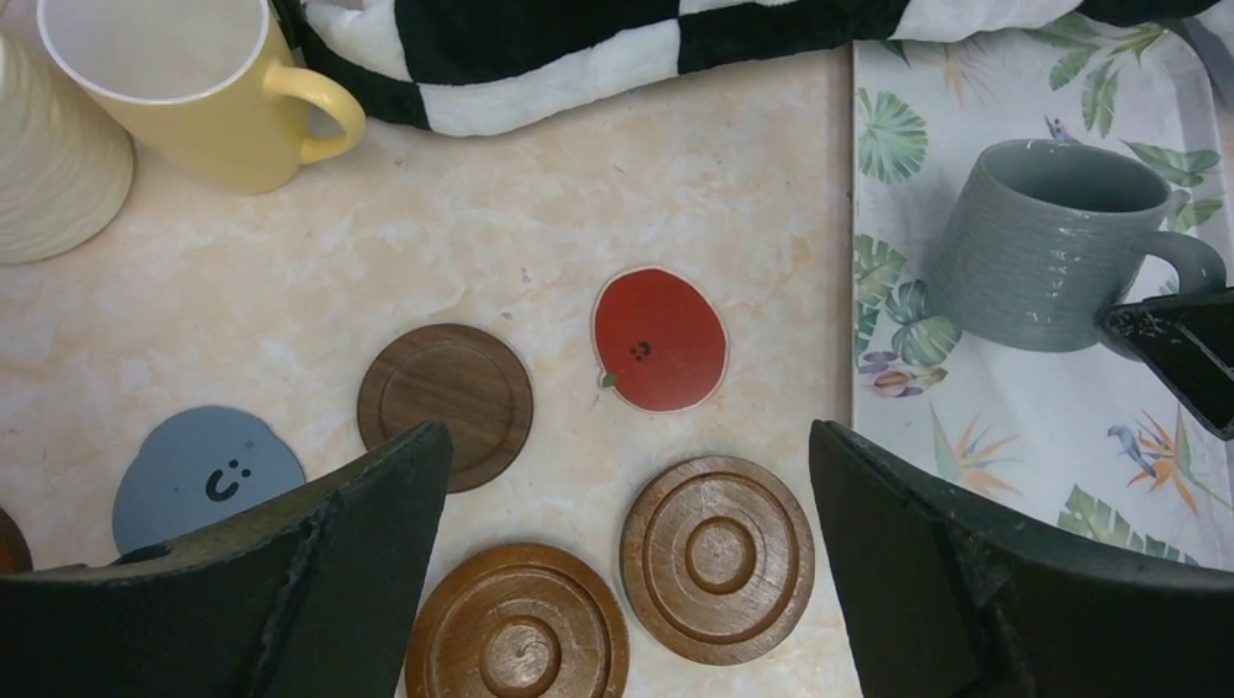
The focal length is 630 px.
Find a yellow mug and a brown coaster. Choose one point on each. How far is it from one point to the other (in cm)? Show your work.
Yellow mug: at (182, 64), depth ≈ 29.5 cm
Brown coaster: at (447, 377), depth ≈ 33.4 cm
Difference in the image plane ≈ 19.0 cm
Depth difference = 33.4 - 29.5 = 3.9 cm
Distance = √(difference in the image plane² + depth difference²) = √(19.0² + 3.9²) = 19.4 cm
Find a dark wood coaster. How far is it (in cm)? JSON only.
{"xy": [520, 633], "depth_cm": 31.3}
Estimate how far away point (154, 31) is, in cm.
27.3
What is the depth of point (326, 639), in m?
0.09
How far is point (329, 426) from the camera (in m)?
0.32
